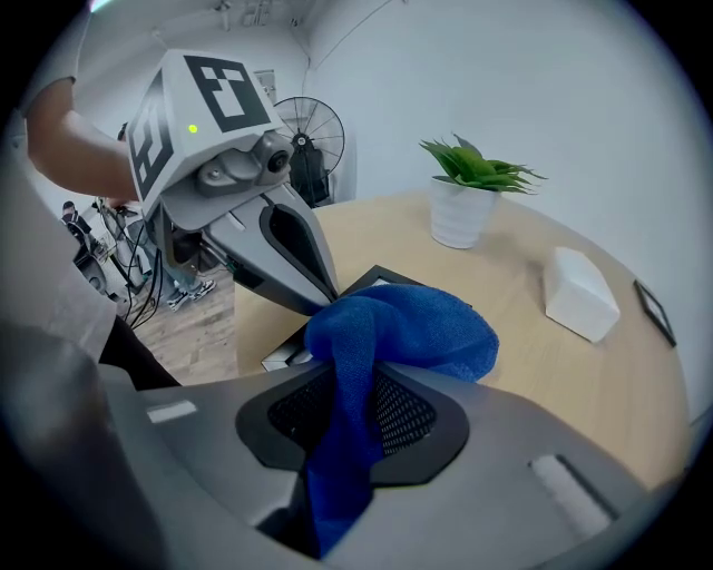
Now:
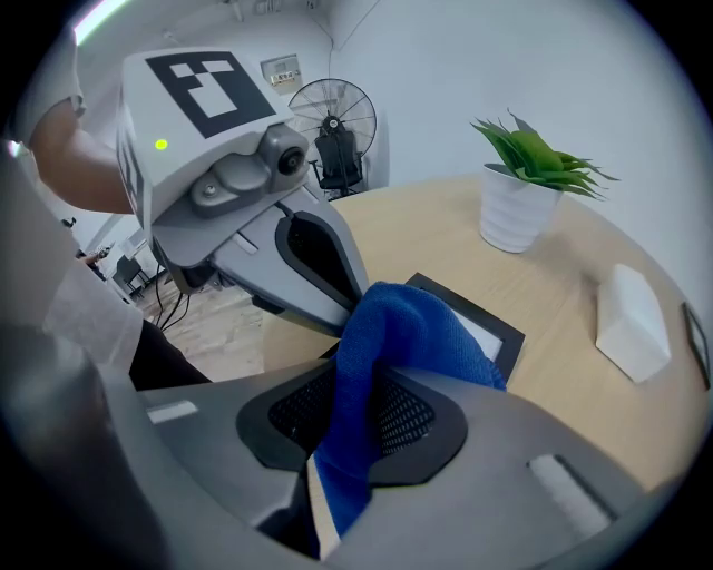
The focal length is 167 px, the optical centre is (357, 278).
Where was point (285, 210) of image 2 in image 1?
[268, 201]
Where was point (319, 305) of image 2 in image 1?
[296, 276]
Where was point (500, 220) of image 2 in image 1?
[448, 221]
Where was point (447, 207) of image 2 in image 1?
[405, 216]
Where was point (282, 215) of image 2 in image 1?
[265, 204]
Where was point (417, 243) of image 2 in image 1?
[378, 244]
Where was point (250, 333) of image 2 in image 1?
[215, 352]
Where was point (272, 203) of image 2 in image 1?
[258, 193]
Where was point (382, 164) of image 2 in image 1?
[349, 181]
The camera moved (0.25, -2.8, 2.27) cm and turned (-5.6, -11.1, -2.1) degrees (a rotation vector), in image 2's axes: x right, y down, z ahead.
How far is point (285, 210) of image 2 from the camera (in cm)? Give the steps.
Match in image 1: (268, 201)
Lens distortion: too large to triangulate
Depth by eye ≈ 9.3 cm
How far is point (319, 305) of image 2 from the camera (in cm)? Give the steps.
Match in image 1: (296, 276)
Lens distortion: small
Corrected for the turn = (296, 276) rotated by (5.6, 11.1, 2.1) degrees = (331, 258)
Parallax in y = 258 - 305 = -47 px
Pixels from centre = 258 - 278 = -20 px
Depth = (focal length × move down - pixels from centre × move ahead) / parallax = (167 × (-2.8) - (-20) × 2.27) / (-47) = (-467.6 - (-45.4)) / (-47) = -422.2 / (-47) = 9.0 cm
